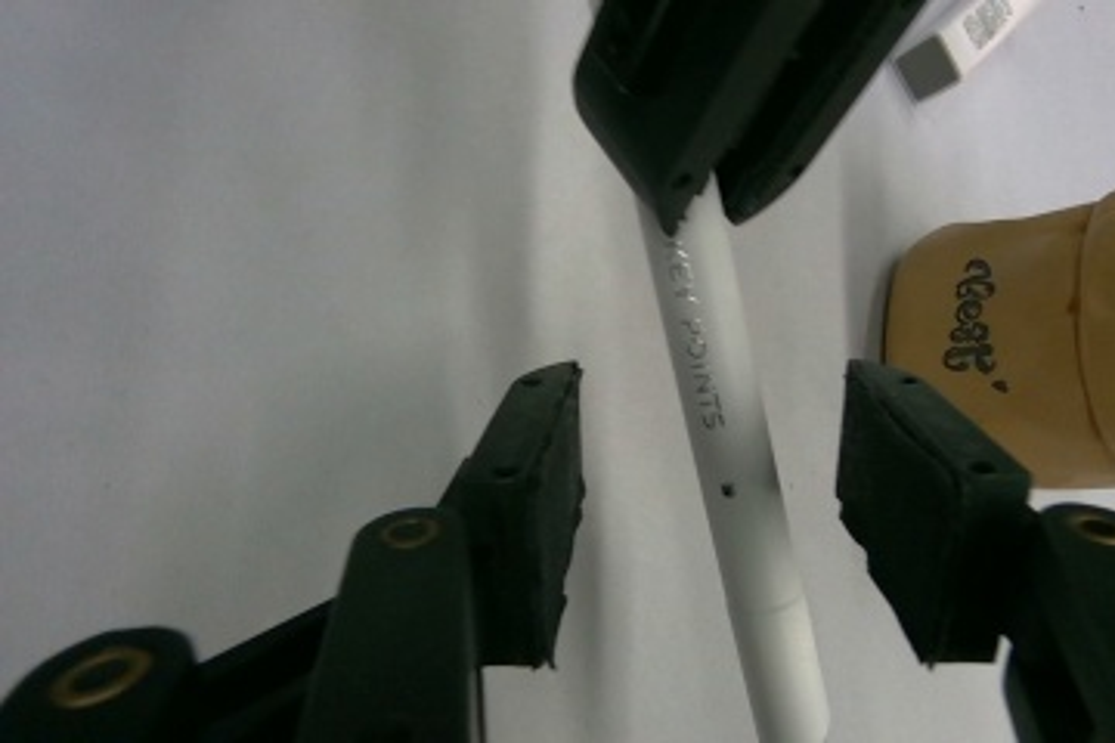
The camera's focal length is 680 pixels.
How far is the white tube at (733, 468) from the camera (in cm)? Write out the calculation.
Actual size ≈ 1.1 cm
Edges: (701, 475), (771, 461)
Size in the image = √((771 − 701)² + (475 − 461)²) = 71 px
Depth = focal length × actual size ÷ size in the image = 680 × 1.1 ÷ 71 = 10.5 cm
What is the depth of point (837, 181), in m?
0.211
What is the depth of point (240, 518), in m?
0.110
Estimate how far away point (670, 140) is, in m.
0.083
